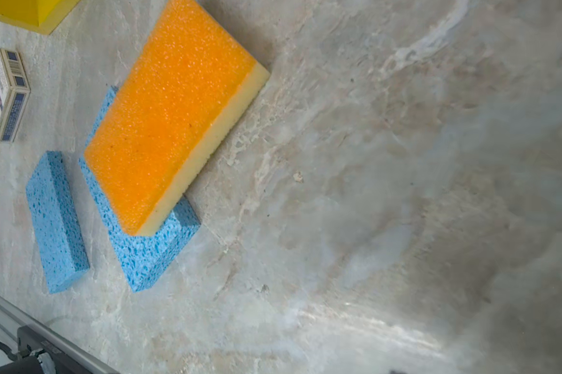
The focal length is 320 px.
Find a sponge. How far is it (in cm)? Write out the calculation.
Position in the image: (64, 260)
Opposite edges: (39, 161), (70, 284)
Apparent size = sqrt((70 - 39)^2 + (284 - 161)^2) = 127 px
True size ≈ 12.2 cm
Distance from the camera = focal length * true size / apparent size = 320 * 12.2 / 127 = 30.7 cm
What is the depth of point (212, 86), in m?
0.162
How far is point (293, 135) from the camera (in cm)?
16.0
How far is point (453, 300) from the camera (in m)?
0.121
